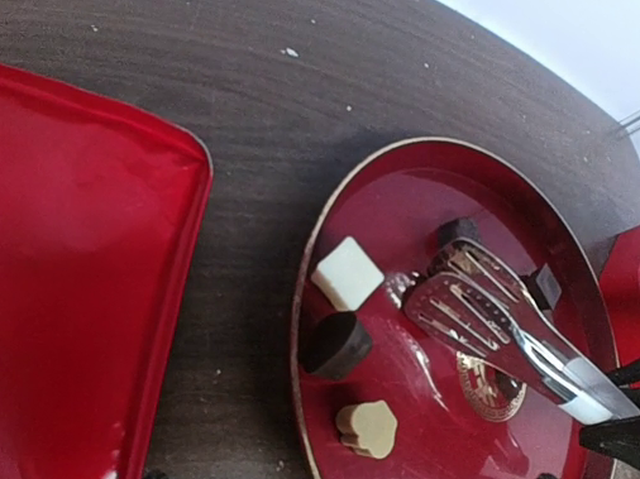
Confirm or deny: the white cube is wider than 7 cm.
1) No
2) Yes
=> 1
